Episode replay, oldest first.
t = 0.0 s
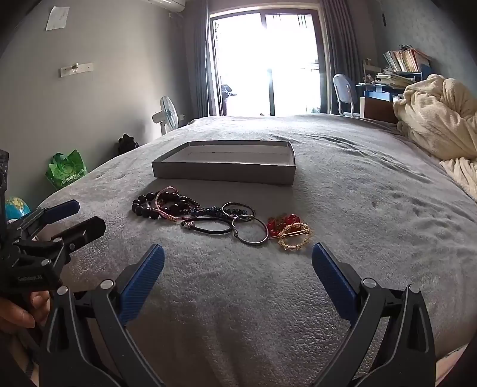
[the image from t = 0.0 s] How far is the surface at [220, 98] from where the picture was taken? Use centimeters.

270

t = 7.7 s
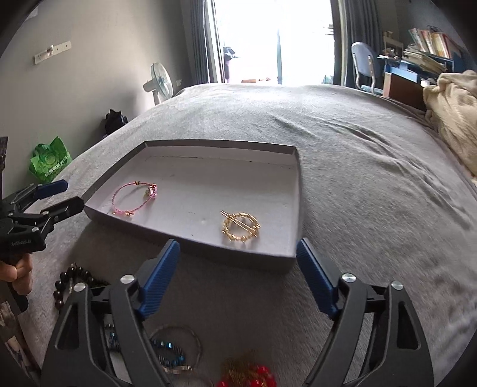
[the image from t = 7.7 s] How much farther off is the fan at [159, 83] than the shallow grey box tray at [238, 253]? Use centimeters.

127

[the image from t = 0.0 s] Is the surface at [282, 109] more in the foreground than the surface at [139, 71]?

No

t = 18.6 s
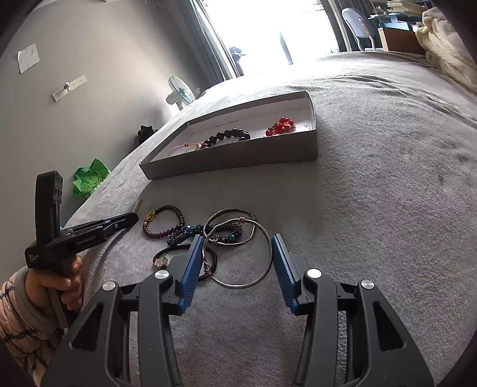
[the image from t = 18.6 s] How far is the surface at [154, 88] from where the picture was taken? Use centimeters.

162

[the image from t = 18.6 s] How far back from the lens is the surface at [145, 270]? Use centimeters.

14

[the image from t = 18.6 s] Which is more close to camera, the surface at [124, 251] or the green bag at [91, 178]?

surface at [124, 251]

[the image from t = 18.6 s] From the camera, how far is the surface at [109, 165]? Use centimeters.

129

